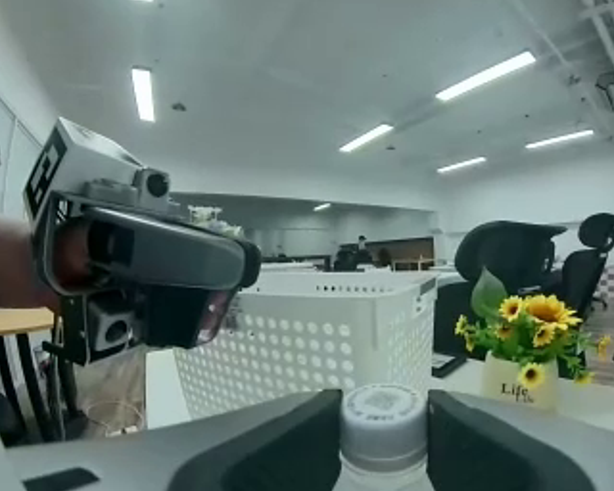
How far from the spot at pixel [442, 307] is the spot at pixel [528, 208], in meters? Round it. 5.9
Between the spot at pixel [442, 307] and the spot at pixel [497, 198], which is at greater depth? spot at pixel [497, 198]
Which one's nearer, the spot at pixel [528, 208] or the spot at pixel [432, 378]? spot at pixel [432, 378]
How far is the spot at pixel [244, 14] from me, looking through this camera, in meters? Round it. 2.9
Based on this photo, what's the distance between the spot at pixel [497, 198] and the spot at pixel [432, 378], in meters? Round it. 6.2
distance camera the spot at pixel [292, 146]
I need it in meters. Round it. 5.7
